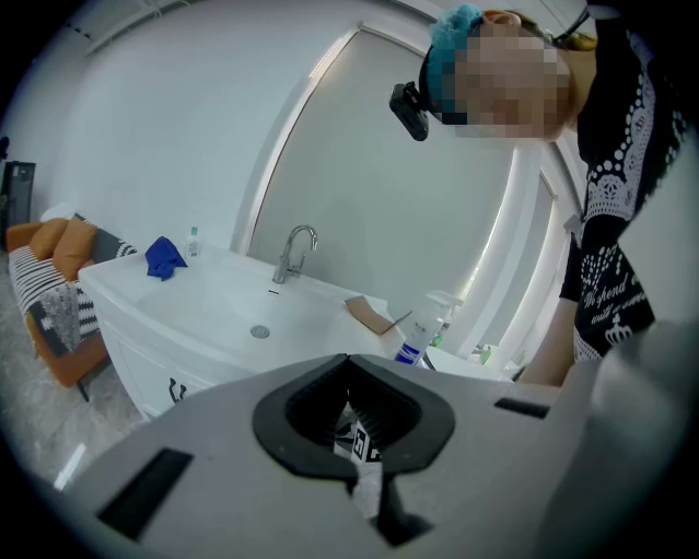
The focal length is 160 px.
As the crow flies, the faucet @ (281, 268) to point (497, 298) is 1.48 meters.
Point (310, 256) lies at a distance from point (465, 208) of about 1.08 meters.
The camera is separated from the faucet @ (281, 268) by 0.62 meters.
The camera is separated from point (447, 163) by 0.83 meters.
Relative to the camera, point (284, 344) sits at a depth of 0.43 meters.
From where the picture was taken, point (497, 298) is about 1.03 meters away.
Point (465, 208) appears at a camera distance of 0.95 meters.
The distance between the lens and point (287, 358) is 0.39 meters.
